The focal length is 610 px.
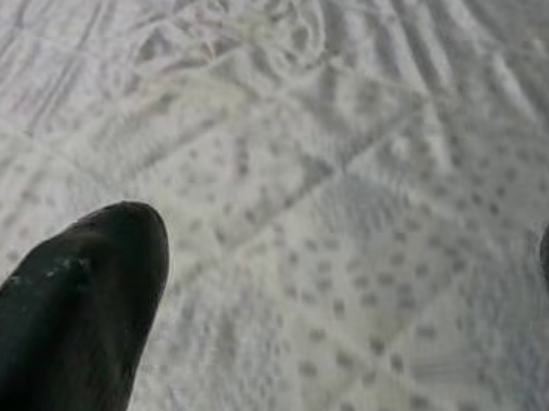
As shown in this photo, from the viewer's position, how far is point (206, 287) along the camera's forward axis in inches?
12.13

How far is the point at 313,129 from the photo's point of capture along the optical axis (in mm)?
401

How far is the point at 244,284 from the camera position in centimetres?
30.7

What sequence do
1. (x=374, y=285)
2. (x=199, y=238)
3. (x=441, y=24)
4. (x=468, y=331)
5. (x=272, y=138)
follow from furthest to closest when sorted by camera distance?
(x=441, y=24) > (x=272, y=138) > (x=199, y=238) > (x=374, y=285) > (x=468, y=331)

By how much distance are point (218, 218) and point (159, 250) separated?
0.244 metres

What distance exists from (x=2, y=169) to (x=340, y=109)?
0.749 feet

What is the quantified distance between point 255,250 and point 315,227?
0.113ft

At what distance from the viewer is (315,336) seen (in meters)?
0.277

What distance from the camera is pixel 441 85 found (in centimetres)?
42.4

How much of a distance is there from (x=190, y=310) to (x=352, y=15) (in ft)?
1.100

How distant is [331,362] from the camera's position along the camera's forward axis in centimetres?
26.5

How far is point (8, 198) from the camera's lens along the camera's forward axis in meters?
0.388

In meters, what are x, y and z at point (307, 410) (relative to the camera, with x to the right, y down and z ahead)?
(0.014, 0.085, 0.250)

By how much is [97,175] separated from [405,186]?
194mm

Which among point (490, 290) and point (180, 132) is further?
point (180, 132)

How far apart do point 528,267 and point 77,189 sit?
267 mm

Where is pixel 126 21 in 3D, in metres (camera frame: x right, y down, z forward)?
(-0.136, -0.170, 0.570)

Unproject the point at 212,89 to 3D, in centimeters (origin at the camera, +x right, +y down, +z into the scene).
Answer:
(-4.5, -8.6, 45.7)

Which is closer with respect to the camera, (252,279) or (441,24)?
(252,279)

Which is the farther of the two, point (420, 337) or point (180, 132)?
point (180, 132)

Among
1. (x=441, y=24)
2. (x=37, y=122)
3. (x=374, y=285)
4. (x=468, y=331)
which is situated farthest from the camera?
(x=441, y=24)

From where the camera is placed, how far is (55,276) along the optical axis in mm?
71

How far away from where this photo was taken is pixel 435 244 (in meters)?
0.309
